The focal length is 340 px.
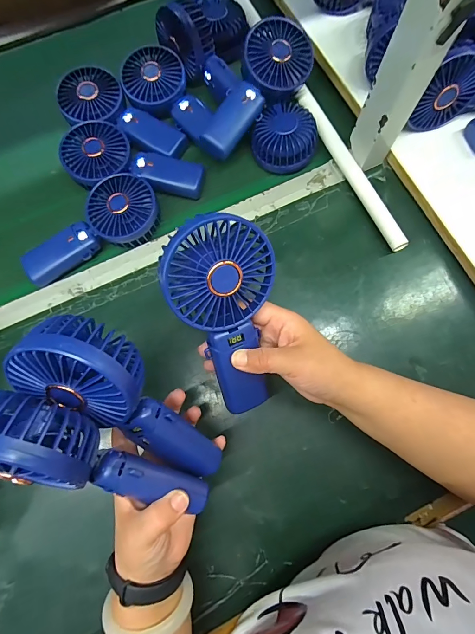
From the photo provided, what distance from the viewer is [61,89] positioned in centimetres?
45.0

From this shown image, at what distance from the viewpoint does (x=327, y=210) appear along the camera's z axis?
1.453ft

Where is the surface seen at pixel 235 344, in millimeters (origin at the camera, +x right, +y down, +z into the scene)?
(-2, 24, 288)

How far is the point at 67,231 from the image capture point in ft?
1.364

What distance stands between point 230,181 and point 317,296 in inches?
7.92

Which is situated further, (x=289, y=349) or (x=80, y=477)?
(x=289, y=349)

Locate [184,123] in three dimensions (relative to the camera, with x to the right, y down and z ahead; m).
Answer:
(-0.071, -0.263, 0.457)

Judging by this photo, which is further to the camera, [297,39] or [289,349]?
[297,39]

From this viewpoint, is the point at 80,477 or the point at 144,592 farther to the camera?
the point at 144,592

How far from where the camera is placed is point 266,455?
1.257 ft

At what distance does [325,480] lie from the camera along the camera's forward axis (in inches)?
14.70

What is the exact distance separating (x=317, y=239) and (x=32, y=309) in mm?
372

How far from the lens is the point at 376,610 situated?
8.14 inches

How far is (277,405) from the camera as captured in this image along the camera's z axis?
0.395 metres

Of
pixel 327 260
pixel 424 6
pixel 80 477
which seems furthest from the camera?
pixel 327 260

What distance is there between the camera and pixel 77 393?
0.224m

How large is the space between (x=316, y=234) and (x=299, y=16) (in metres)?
0.348

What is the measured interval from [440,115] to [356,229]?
17.1cm

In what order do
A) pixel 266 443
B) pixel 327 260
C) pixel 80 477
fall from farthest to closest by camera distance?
pixel 327 260 → pixel 266 443 → pixel 80 477

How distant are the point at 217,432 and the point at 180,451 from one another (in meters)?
0.127

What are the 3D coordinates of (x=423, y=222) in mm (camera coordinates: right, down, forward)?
(241, -122, 436)

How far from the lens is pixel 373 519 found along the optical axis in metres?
0.364

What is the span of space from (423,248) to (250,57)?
320 millimetres
